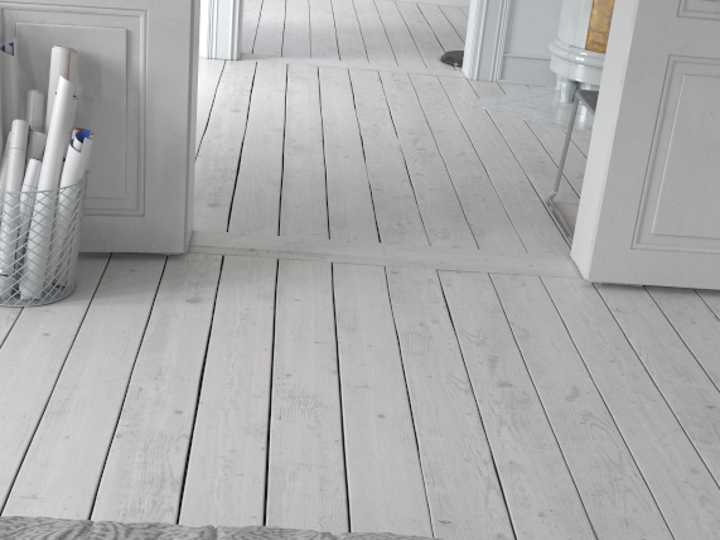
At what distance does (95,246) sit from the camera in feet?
11.4

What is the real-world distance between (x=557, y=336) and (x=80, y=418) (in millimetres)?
1409

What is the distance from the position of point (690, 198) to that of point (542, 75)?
3111 mm

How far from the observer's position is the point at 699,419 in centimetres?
286

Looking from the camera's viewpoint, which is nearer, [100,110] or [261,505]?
[261,505]

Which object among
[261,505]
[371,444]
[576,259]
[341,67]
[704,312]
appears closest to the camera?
[261,505]

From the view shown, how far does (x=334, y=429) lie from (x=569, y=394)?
26.4 inches

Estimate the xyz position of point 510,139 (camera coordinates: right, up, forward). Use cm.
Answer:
(71, 62, 531)

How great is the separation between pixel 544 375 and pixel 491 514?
2.36 feet

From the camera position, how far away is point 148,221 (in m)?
3.47

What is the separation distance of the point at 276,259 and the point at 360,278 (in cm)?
29

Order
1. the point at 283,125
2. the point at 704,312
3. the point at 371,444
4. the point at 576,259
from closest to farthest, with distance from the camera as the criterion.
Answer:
the point at 371,444 → the point at 704,312 → the point at 576,259 → the point at 283,125

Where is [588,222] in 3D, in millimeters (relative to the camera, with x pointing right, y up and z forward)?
(758, 157, 3705)

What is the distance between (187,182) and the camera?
138 inches

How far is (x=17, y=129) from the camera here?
3.11m

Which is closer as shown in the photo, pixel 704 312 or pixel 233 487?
pixel 233 487

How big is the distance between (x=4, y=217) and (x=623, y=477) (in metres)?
1.78

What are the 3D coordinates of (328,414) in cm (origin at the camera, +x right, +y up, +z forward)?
(-8, -35, 272)

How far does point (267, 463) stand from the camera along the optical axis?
253 centimetres

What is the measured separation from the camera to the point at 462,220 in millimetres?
4155

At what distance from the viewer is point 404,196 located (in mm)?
4366

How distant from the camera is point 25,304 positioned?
3129 mm

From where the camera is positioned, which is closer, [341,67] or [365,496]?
[365,496]
